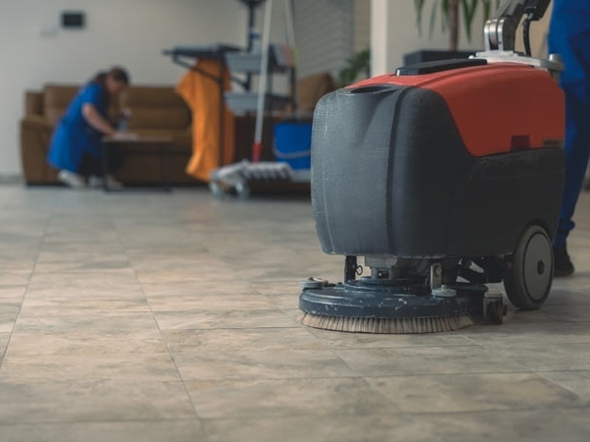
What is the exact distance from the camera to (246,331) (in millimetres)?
1782

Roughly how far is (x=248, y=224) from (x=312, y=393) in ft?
9.48

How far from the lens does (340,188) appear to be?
178cm

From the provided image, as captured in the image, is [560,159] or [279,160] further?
[279,160]

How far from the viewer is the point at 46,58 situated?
30.9 ft

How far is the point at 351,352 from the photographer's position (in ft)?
5.23

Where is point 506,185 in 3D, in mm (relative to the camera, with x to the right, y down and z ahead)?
(377, -64, 1792)

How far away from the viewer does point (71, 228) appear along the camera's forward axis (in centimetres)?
401

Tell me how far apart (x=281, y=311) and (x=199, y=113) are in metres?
4.68

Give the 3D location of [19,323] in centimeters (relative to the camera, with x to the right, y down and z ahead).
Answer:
(-51, 19, 186)

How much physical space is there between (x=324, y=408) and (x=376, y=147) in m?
0.60

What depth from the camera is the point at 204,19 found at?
971 centimetres

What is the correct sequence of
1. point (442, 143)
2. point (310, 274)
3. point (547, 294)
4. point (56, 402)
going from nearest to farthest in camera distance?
point (56, 402), point (442, 143), point (547, 294), point (310, 274)

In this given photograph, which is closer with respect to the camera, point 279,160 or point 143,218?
point 143,218

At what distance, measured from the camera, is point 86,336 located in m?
1.74

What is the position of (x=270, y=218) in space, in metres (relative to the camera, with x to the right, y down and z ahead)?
(-0.11, -0.01, 4.52)

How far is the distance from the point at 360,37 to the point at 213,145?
293 centimetres

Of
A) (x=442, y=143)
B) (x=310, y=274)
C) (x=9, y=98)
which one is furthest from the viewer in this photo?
(x=9, y=98)

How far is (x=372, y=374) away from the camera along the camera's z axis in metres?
1.43

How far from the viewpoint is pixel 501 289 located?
7.36ft

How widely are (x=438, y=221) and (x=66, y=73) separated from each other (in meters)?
8.19

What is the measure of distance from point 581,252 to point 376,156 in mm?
1553

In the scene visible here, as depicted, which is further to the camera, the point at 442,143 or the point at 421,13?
the point at 421,13
